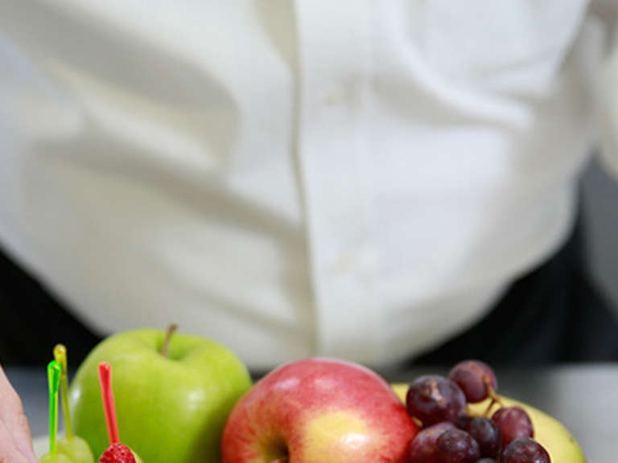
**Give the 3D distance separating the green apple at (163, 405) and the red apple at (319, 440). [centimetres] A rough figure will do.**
I get 7 cm.

